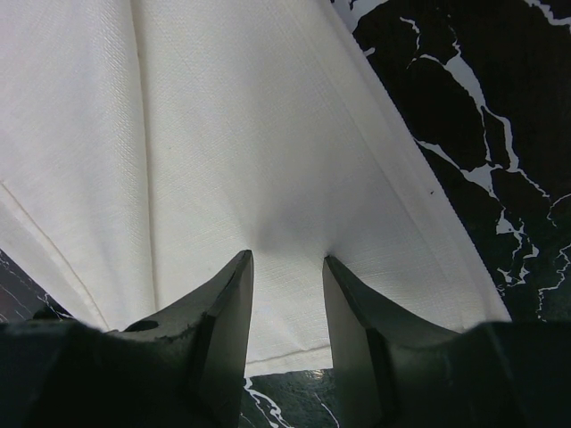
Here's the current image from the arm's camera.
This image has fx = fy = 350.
Query: Guess how far the napkin at [223, 134] is from the lens.
Result: The camera is 13.3 cm from the napkin at [223, 134].
Query: Which has the larger depth value, the surface at [193, 267] or the surface at [331, 223]?
Result: That's the surface at [193, 267].
Query: Estimate depth: the surface at [259, 75].
Result: Its depth is about 11.6 cm.
Query: Is the camera more than 6.3 cm away from the surface at [527, 203]?
Result: yes
